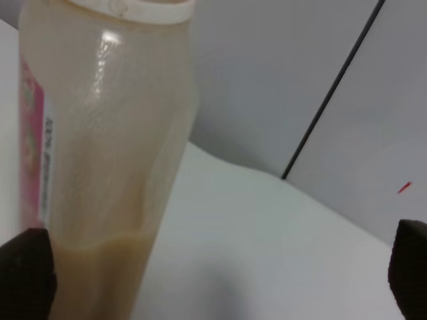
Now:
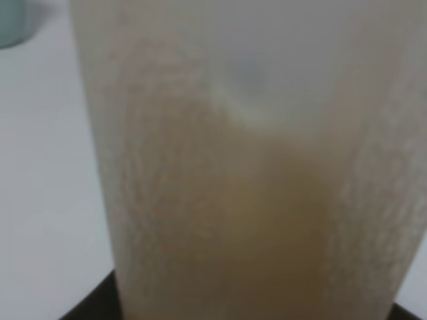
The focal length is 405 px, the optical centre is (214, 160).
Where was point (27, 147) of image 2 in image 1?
out of view
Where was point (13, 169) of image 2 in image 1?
out of view
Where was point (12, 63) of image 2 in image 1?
out of view
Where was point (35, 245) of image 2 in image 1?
out of view
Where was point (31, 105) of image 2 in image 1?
out of view
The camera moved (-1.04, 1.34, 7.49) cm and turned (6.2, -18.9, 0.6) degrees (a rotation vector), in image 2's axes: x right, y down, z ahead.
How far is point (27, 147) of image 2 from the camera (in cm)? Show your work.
In image 1: out of view, so can't triangulate
Estimated depth ≈ 18.0 cm
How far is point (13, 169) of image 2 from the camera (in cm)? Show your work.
In image 1: out of view, so can't triangulate
Estimated depth ≈ 16.5 cm
